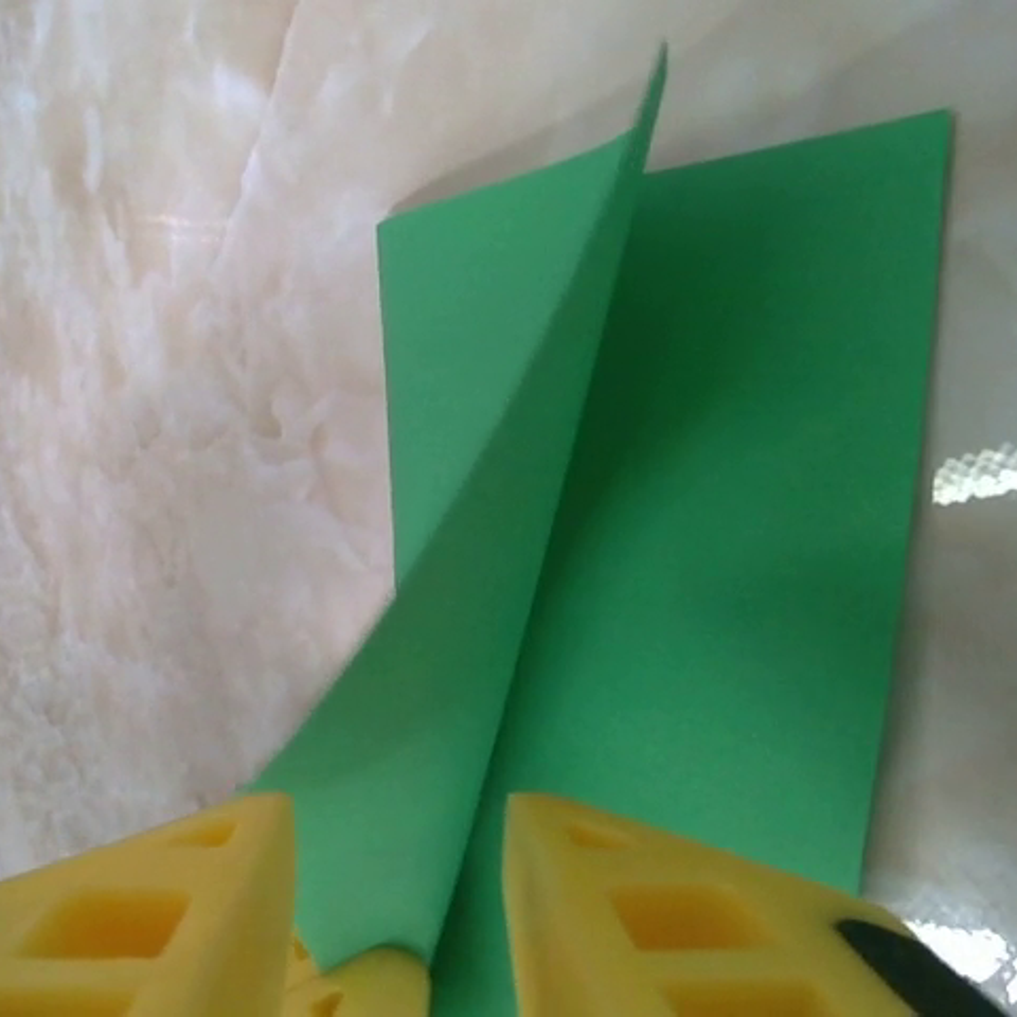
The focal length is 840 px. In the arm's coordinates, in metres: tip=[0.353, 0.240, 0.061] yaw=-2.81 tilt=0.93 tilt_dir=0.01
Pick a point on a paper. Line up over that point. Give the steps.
Paper: pixel (704, 647)
Going straight down, the gripper lands at: (654, 718)
Error right in the image ≈ 0.006 m
Error up in the image ≈ 0.013 m
Image right, in the arm's axes = (cos(yaw), sin(yaw)) = (cos(-2.81), sin(-2.81)) = (-0.946, -0.326)
Image up, in the arm's axes = (-sin(yaw), cos(yaw)) = (0.326, -0.946)
Move = error right × image right + error up × image up = 0.006 × (-0.946, -0.326) + 0.013 × (0.326, -0.946) = (-0.001, -0.014) m
Goal = tip + move = (0.353, 0.240) + (-0.001, -0.014) = (0.352, 0.226) m
Distance to move = √((-0.001)² + (-0.014)²) = 0.014 m
Lined up before the move (within 0.02 m)? 0.014 < 0.02, so yes
